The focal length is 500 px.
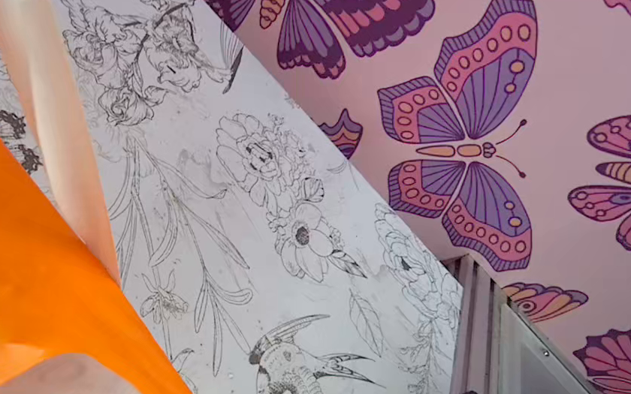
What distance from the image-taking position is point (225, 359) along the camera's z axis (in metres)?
0.344

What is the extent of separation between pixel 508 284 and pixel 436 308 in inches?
6.70

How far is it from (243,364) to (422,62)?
0.405m

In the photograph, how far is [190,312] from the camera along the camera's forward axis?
0.342 metres

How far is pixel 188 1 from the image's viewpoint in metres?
0.564

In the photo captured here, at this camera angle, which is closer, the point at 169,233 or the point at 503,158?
the point at 169,233

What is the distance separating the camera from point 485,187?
67.7 centimetres

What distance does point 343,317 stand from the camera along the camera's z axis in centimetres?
46.9

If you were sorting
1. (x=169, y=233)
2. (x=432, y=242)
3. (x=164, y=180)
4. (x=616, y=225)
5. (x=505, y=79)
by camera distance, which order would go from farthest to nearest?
(x=432, y=242)
(x=616, y=225)
(x=505, y=79)
(x=164, y=180)
(x=169, y=233)

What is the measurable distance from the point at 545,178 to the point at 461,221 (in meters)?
0.096

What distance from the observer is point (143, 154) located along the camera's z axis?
389 millimetres

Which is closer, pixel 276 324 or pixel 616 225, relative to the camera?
pixel 276 324

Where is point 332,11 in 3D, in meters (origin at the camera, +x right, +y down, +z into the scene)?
(0.010, -0.200, 0.628)

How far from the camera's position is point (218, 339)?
349mm

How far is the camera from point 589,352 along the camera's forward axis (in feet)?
2.432

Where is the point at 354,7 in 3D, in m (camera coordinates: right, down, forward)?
(0.034, -0.199, 0.620)

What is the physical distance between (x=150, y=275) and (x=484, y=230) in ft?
1.571

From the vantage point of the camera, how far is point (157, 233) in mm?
357

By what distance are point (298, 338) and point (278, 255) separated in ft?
0.231

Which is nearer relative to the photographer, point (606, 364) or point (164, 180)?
point (164, 180)

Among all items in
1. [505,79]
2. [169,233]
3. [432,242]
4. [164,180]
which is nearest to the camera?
[169,233]

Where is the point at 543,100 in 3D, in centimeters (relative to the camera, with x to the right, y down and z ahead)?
(22.0, -9.0, 62.2)

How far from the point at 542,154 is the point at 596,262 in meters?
0.139
